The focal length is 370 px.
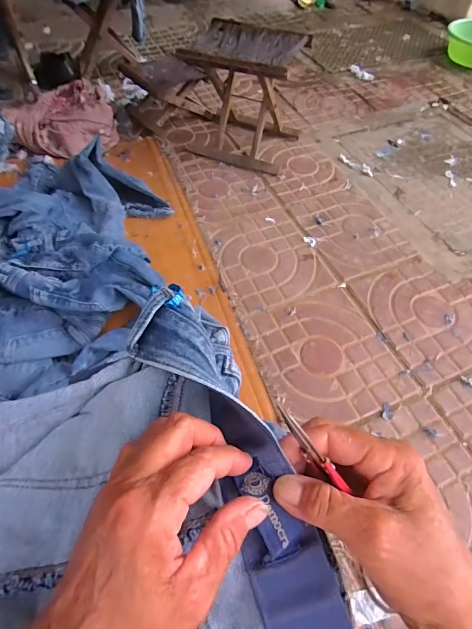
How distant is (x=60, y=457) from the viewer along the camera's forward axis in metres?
0.24

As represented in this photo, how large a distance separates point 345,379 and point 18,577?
2.272ft

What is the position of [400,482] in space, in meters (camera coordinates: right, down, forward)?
(0.086, 0.088, 0.194)

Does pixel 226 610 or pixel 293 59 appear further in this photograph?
pixel 293 59

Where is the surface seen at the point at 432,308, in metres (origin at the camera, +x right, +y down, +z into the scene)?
(0.493, -0.016, 0.922)

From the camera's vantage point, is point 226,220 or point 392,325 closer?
point 392,325

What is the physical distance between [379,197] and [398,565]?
3.917ft

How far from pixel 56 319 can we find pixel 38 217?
299mm

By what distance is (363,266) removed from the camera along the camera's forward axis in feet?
3.30

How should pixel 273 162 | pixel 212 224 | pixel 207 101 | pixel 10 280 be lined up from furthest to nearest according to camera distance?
pixel 207 101
pixel 273 162
pixel 212 224
pixel 10 280

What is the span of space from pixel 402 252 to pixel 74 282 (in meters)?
0.88

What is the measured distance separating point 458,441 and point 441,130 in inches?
52.21

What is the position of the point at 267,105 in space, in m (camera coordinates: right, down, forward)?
(0.105, -0.687, 1.211)

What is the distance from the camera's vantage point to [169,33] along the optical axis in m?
2.24

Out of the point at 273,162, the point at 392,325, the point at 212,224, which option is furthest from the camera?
the point at 273,162

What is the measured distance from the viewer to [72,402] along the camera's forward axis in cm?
25.9

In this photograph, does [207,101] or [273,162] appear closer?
[273,162]

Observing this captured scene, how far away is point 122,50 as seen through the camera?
5.668 ft

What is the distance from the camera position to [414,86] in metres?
1.74

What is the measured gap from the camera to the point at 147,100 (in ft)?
5.05

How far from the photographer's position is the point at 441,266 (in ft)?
3.35

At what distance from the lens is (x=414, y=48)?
6.767 feet

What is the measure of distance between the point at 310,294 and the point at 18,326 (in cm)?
68.3
